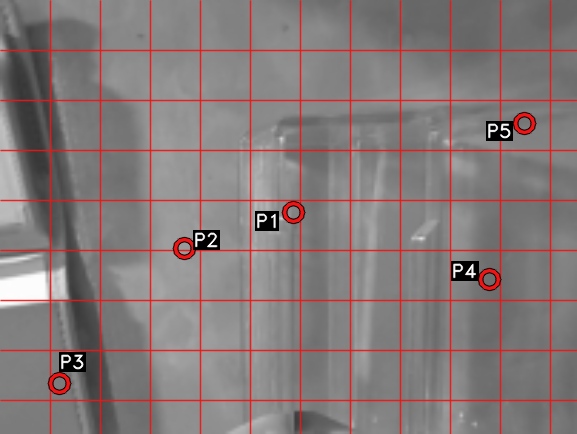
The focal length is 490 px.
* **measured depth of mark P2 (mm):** 167
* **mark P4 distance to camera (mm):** 157
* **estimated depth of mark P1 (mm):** 161
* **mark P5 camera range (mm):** 153
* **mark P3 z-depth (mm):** 167
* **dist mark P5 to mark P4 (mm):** 50
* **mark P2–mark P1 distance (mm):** 40
